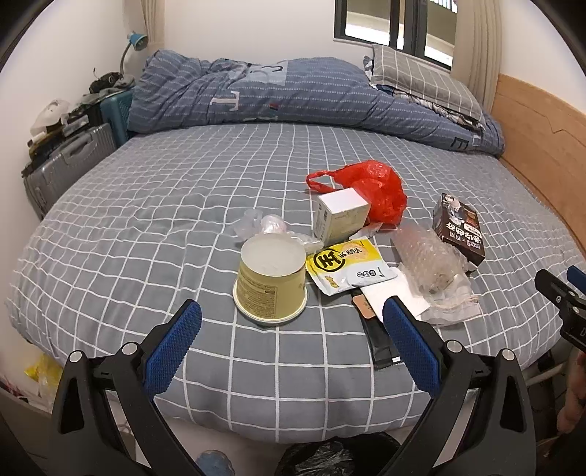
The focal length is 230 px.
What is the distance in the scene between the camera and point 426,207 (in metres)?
0.42

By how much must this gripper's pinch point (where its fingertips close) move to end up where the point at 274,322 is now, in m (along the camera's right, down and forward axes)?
(-0.017, 0.051, 0.095)

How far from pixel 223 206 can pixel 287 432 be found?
357 mm

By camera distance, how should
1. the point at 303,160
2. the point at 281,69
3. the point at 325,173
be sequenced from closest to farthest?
the point at 325,173 < the point at 303,160 < the point at 281,69

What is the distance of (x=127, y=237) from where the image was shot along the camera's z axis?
312 millimetres

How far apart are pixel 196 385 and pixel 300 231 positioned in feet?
0.85

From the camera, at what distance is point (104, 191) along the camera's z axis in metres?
0.44

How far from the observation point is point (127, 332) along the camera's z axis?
0.20 meters

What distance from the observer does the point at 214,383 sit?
18.3 cm

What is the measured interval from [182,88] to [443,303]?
1.10 m

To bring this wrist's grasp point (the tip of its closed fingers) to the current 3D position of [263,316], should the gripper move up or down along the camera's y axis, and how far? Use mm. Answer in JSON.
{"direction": "down", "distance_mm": 44}

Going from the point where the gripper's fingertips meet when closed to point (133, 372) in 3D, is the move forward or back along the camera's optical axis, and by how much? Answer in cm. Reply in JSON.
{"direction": "back", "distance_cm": 7.8}

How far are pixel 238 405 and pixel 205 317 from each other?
4.04 inches

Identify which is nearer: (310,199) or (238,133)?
(310,199)

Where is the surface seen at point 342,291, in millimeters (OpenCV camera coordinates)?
(64, 63, 267)

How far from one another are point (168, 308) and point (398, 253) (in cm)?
33.4

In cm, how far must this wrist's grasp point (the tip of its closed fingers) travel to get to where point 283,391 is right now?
12.4

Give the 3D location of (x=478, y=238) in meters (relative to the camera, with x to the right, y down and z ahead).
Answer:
(0.320, -0.003, 0.286)

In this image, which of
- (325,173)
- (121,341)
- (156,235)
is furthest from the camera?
(325,173)

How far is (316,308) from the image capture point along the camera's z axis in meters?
0.25

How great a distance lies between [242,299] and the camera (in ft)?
0.76

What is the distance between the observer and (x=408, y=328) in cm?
8.1

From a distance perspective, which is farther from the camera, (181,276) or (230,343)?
(181,276)

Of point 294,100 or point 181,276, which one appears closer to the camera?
point 181,276

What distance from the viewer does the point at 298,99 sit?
0.76 metres

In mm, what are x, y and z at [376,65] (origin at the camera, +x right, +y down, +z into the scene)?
(409, -837, 776)

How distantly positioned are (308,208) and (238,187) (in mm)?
153
